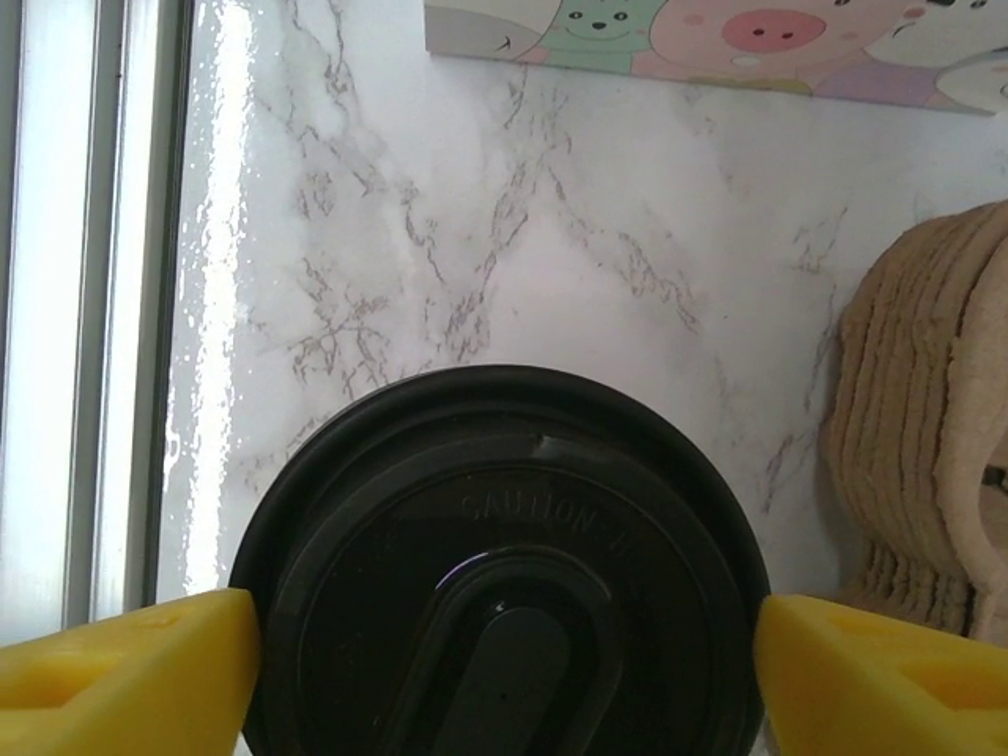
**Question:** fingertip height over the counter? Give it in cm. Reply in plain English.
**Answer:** I'd estimate 11.8 cm.

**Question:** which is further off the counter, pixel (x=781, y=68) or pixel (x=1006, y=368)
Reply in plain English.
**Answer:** Pixel (x=1006, y=368) is higher.

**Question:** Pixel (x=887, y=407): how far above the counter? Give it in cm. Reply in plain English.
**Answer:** It's 6.3 cm up.

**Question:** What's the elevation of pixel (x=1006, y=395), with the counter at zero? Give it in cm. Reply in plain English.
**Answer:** Its height is 8.3 cm.

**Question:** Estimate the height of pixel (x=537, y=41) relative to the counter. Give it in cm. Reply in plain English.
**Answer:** Its height is 1.5 cm.

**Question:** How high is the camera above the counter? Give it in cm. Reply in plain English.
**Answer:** It's 20.9 cm up.

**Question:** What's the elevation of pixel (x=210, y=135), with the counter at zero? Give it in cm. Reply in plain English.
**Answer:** It's 0.0 cm up.

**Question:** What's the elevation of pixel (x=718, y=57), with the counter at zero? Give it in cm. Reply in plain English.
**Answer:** It's 1.8 cm up.

